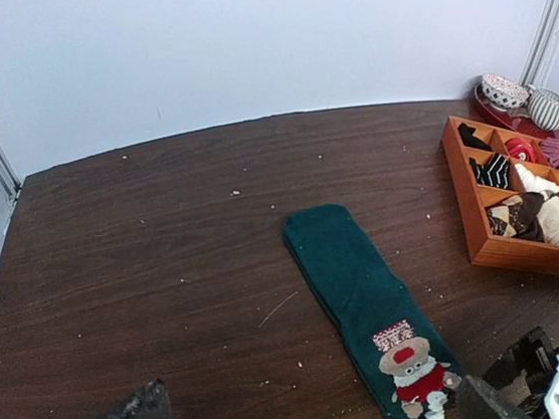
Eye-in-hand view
Input: Looking at the picture, is the tray @ (497, 251) to the right or to the left of the fingertips?
Output: right
Input: quick one: does the dark teal sock @ (405, 364) move right or left to get to the tray @ (497, 251)?
Output: right
Input: Where is the tray @ (497, 251) vertically in the frame compared to the dark teal sock @ (405, 364), up or down?
Output: up
Input: If the gripper moves 20 inches forward, will its fingertips undershoot the tray @ (497, 251)? Return a boolean.
Output: false
Input: Would moving the gripper ahead by 2 inches leave its fingertips short of the dark teal sock @ (405, 364)? Return a boolean.
Output: true
